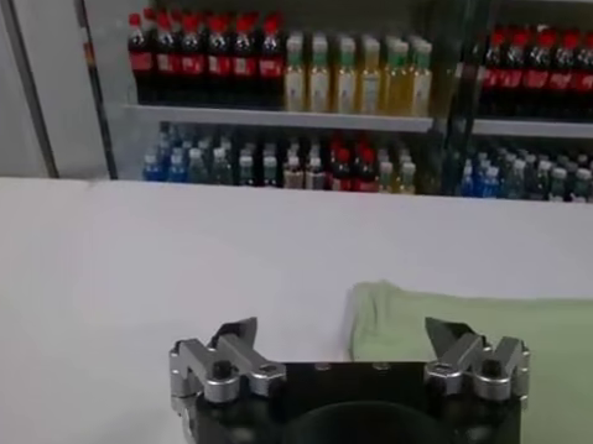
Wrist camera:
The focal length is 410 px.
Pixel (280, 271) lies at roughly 15.2 in from the camera.
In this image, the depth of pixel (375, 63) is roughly 43.9 in.
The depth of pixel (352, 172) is 49.1 in.
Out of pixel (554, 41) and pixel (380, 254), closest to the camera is pixel (380, 254).
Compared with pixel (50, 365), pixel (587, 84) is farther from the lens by 31.8 in.
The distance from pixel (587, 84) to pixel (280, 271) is 46.9 in.
